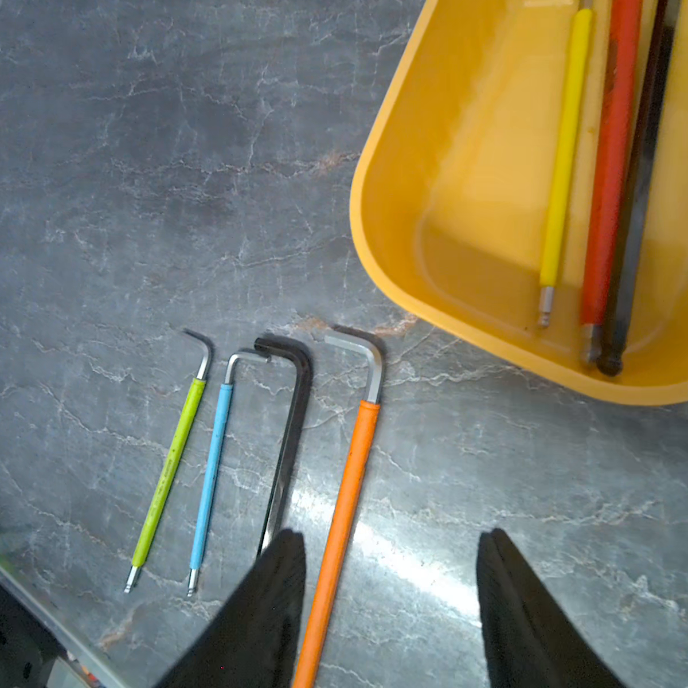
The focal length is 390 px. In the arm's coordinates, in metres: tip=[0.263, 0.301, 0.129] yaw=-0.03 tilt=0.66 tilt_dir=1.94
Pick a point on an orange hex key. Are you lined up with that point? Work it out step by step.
Orange hex key: pixel (336, 337)
Going straight down, the gripper lands at: (448, 471)
Gap right in the picture: about -0.065 m
Gap up in the picture: about 0.069 m
Picture right, in the arm's axes = (cos(yaw), sin(yaw)) = (cos(-0.03), sin(-0.03)) = (1.000, -0.030)
Picture up, in the arm's axes = (-sin(yaw), cos(yaw)) = (0.030, 1.000)
Move = gap right * picture right + gap up * picture up = -0.065 * (1.000, -0.030) + 0.069 * (0.030, 1.000) = (-0.063, 0.071) m
New position = tip + move = (0.263, 0.301) + (-0.063, 0.071) = (0.200, 0.372) m
Distance to move = sqrt((-0.063)^2 + 0.071^2) = 0.095 m
Lined up (within 0.02 m)? 0.095 >= 0.02, so no
